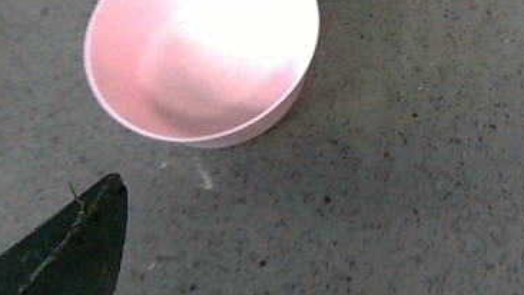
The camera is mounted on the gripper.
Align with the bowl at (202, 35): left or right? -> Left
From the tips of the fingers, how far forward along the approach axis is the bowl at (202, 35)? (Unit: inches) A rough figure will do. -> 9 in
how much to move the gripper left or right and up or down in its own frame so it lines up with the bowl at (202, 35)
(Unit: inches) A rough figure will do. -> 3 in left; 3 in down
